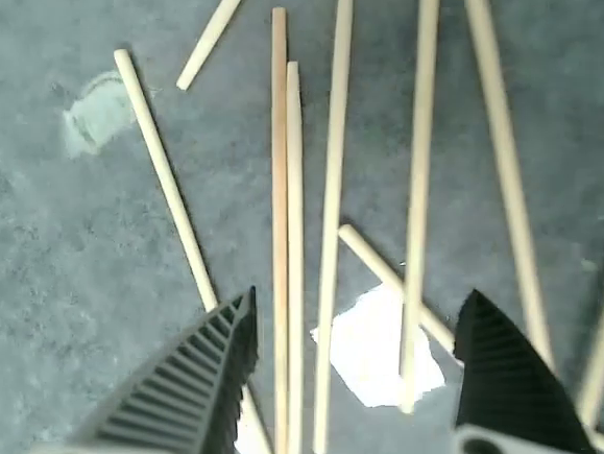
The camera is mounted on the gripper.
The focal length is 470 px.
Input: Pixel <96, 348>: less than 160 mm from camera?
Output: Nope.
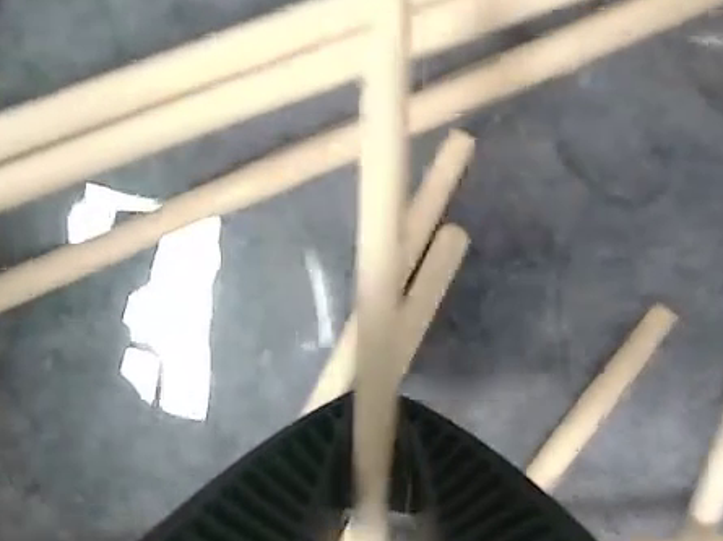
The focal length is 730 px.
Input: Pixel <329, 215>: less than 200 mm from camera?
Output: Yep.
